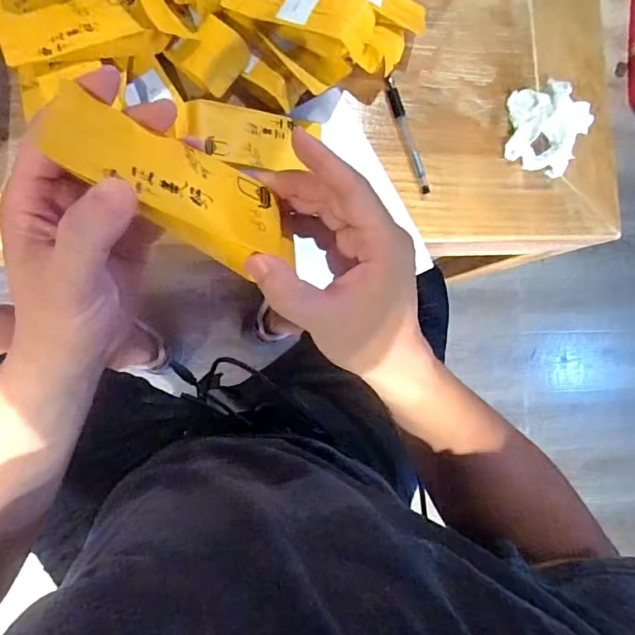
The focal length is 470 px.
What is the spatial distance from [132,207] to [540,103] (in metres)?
0.488

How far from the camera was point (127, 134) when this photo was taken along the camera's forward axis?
221 millimetres

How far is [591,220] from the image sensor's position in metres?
0.546

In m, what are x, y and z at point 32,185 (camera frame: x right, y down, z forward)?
(-0.141, -0.065, 0.223)

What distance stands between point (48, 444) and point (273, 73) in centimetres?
37.9

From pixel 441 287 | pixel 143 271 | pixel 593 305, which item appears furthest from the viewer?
pixel 593 305

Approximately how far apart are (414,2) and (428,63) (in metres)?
0.060

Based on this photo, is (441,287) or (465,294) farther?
(465,294)

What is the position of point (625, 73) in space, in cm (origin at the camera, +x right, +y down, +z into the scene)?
(96.2, -76.6, 153.1)

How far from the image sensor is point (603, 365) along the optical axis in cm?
150.9

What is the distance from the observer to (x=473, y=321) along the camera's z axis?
4.474 ft

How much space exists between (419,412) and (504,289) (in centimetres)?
116.6

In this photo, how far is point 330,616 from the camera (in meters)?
0.215

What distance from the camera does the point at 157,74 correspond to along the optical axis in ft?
1.413

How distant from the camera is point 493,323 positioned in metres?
1.383

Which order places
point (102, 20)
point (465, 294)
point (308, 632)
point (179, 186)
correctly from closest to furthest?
point (308, 632) < point (179, 186) < point (102, 20) < point (465, 294)

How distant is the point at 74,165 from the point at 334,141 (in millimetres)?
334

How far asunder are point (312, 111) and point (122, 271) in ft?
2.304

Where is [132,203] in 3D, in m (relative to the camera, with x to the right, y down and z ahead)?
(-0.080, -0.050, 0.199)

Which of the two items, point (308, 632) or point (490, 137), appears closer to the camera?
point (308, 632)

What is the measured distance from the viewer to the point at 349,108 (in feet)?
1.600

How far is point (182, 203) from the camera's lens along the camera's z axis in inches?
8.91

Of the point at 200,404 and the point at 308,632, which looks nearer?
the point at 308,632
